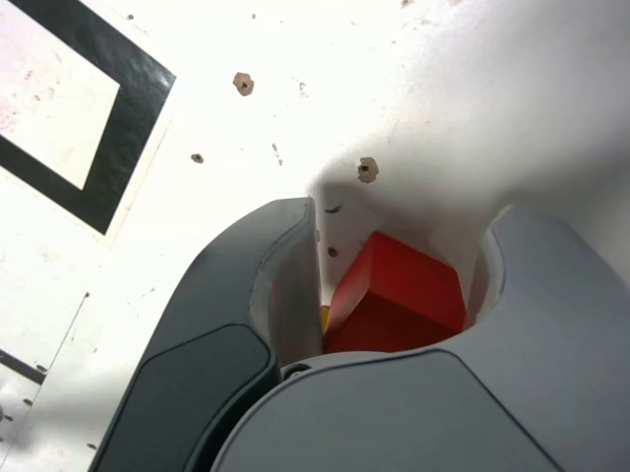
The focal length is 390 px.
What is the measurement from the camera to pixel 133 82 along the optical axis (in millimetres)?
149

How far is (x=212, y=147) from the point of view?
0.157 metres

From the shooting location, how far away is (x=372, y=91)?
5.19 inches

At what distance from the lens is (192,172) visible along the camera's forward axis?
0.165 meters

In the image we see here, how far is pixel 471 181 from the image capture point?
14.0cm

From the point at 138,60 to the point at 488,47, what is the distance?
4.86 inches

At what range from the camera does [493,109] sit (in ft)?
0.414

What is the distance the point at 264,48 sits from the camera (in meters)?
0.132

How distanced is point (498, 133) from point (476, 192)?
0.074ft

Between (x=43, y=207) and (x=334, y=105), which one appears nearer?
(x=334, y=105)

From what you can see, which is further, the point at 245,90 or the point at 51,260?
the point at 51,260

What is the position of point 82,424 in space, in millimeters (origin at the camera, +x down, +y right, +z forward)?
(158, -193, 319)

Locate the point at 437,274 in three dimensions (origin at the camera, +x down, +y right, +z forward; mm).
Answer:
(15, 49, 151)

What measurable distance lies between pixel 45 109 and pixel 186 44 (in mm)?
76

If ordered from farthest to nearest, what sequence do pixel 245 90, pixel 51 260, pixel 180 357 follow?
pixel 51 260 > pixel 245 90 > pixel 180 357

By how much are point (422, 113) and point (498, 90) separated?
0.079 ft

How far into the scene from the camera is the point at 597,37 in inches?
4.34

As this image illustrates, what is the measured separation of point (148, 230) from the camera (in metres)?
0.188

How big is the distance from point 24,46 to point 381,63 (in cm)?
14.1

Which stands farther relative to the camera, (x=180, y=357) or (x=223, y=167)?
(x=223, y=167)

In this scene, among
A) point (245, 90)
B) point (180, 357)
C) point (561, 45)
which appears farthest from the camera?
point (245, 90)

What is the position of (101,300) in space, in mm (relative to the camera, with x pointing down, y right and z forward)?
(38, -124, 226)

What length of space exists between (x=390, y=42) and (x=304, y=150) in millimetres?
48
